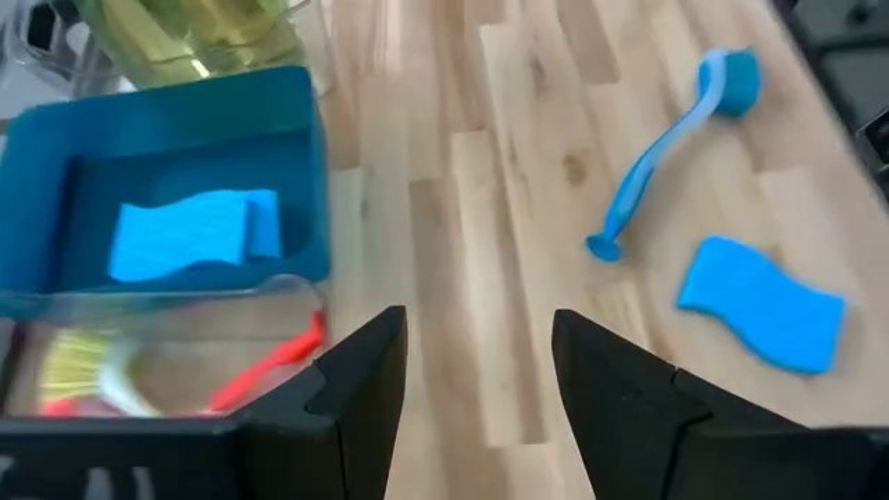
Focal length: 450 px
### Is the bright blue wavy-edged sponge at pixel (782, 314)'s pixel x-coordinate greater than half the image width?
yes

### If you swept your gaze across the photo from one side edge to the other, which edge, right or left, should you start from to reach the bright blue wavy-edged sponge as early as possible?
right

